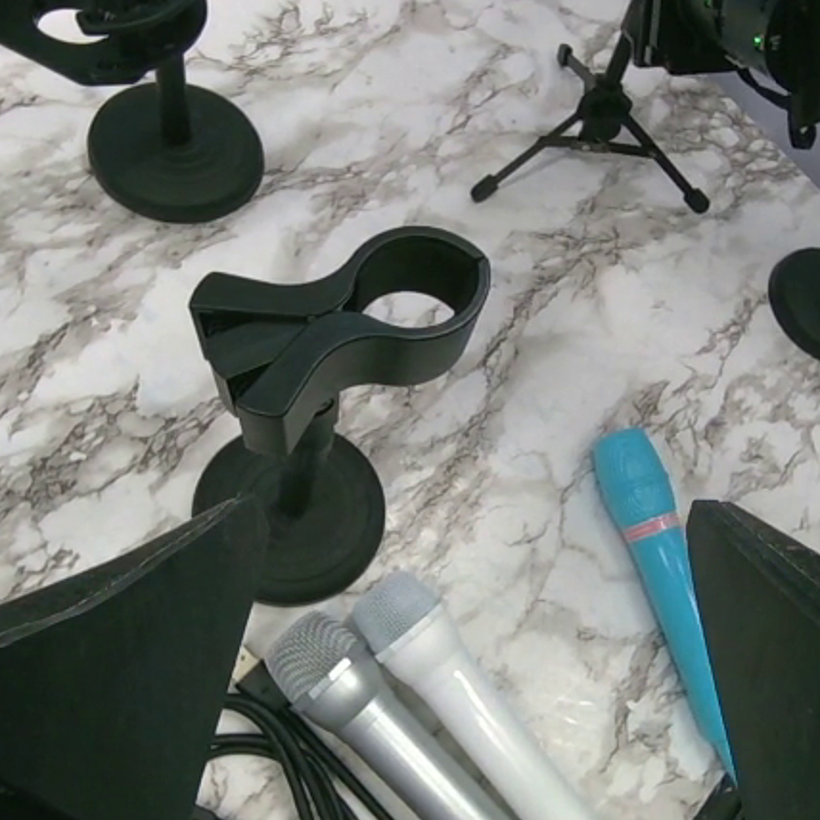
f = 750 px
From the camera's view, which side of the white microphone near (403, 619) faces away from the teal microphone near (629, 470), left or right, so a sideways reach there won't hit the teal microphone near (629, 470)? left
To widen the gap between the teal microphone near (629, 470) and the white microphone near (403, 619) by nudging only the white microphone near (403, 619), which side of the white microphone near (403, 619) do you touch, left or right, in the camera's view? right
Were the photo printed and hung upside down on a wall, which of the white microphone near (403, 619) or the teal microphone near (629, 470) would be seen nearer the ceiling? the white microphone
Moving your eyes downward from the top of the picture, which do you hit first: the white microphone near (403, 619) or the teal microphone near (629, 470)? the teal microphone
